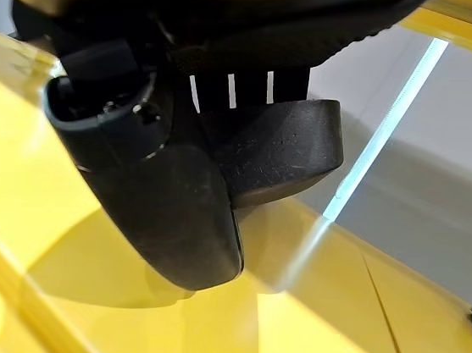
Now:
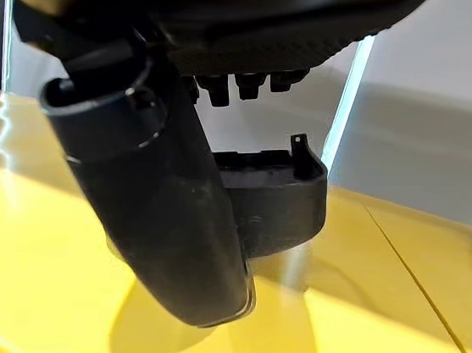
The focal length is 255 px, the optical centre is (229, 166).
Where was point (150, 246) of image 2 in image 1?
on the gripper
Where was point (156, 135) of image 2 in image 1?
on the gripper
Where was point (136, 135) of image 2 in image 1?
on the gripper
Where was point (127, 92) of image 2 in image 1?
on the gripper
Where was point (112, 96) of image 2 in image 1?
on the gripper
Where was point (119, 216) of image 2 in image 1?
on the gripper
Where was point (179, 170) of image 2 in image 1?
on the gripper
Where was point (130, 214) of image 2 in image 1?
on the gripper
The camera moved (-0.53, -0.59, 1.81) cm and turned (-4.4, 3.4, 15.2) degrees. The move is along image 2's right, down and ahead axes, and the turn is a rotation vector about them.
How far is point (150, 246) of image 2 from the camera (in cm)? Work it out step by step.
Match in image 1: it moves with the camera, so can't triangulate
Depth ≈ 6.8 cm
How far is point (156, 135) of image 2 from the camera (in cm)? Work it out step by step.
Match in image 1: it moves with the camera, so can't triangulate
Depth ≈ 5.8 cm
